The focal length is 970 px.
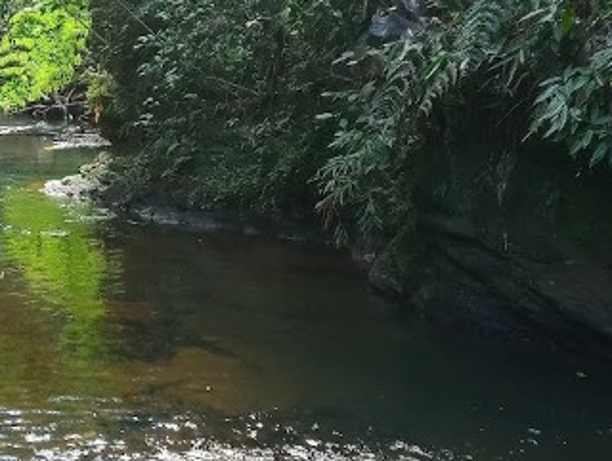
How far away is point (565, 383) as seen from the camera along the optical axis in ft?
22.0

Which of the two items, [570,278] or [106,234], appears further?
[106,234]

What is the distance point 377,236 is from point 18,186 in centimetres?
691

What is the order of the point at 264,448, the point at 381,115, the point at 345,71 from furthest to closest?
1. the point at 345,71
2. the point at 381,115
3. the point at 264,448

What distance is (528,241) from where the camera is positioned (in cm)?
737

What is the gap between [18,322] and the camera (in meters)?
7.68

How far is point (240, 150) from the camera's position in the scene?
455 inches

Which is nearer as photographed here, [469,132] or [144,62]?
[469,132]

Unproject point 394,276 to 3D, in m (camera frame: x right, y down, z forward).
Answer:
(0.78, 0.42, 8.66)

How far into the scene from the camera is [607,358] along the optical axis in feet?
23.3

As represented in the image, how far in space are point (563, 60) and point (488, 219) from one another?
1.60m

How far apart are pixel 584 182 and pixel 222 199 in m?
5.44

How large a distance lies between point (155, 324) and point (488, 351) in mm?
2625

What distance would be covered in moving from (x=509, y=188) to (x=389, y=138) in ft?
3.18

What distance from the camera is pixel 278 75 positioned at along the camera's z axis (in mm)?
10994

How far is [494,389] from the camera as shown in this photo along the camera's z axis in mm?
6556

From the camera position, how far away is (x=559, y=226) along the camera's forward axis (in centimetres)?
721

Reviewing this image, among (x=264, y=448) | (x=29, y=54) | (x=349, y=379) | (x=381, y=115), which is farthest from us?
(x=29, y=54)

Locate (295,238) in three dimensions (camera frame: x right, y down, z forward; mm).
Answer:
(-123, 101, 11017)

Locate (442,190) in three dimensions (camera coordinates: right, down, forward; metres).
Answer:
(1.08, -0.30, 7.89)

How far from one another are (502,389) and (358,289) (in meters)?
2.55

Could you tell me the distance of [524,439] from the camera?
5709mm
